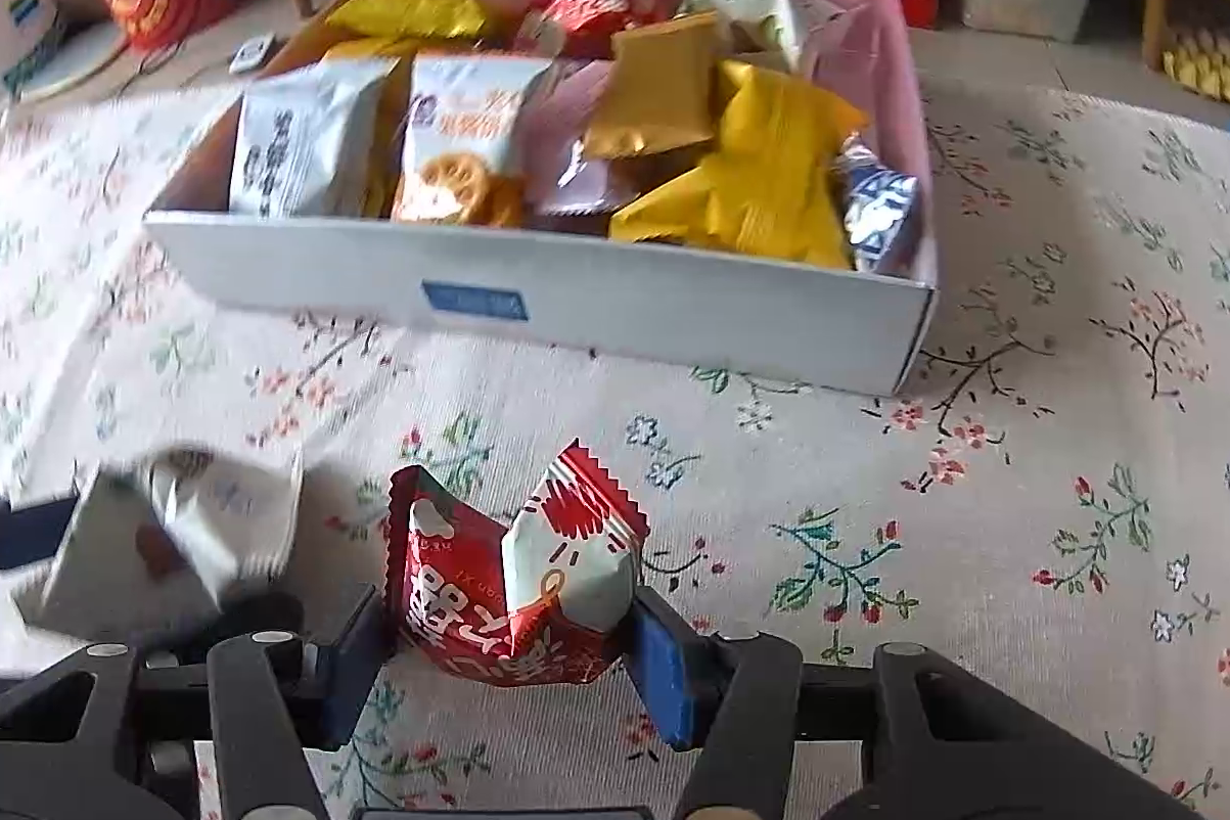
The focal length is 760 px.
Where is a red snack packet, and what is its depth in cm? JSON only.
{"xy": [567, 558], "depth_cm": 12.5}
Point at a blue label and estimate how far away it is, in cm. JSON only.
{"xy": [471, 301], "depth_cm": 22.1}
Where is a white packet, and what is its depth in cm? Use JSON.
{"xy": [307, 121], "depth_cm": 23.6}
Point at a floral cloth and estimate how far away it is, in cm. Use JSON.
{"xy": [1079, 503], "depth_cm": 17.0}
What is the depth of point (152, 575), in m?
0.176
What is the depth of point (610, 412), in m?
0.213
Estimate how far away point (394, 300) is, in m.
0.234
